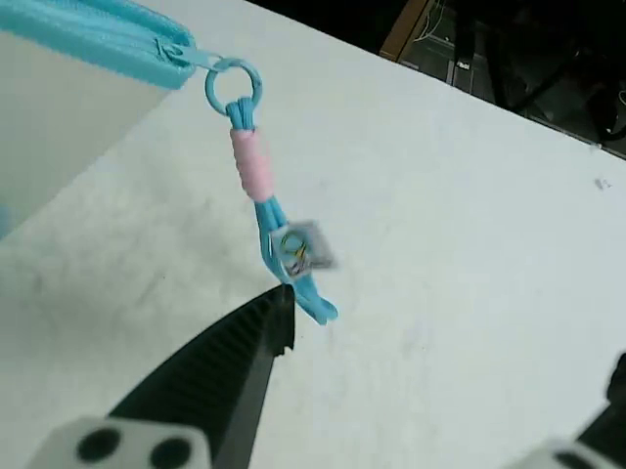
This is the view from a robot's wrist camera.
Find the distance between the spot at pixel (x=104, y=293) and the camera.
28.0 centimeters

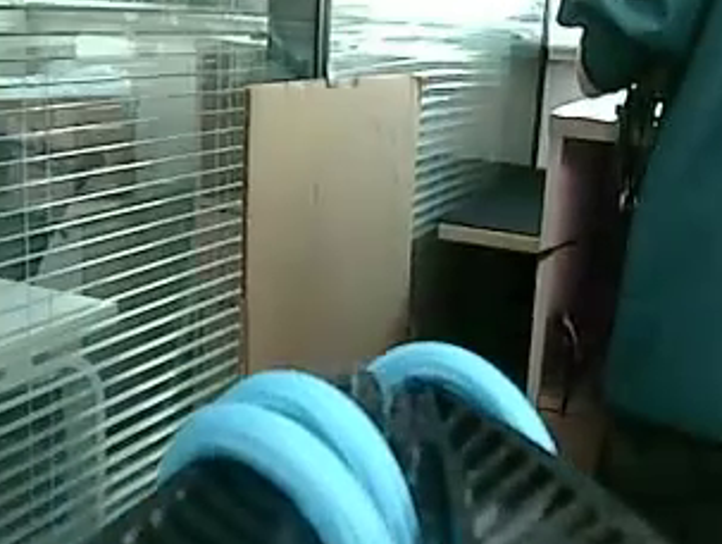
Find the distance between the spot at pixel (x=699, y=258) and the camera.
97.2 centimeters

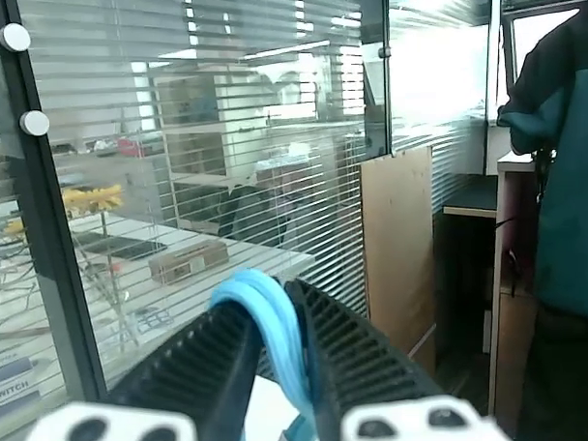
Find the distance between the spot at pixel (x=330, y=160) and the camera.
119.0 centimeters

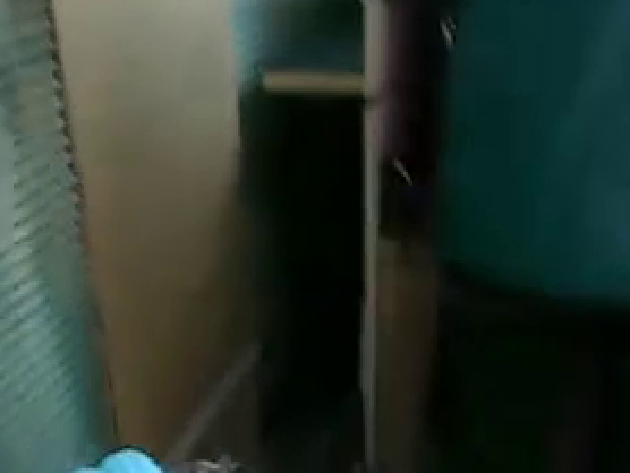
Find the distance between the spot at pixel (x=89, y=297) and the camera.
138.8 centimeters

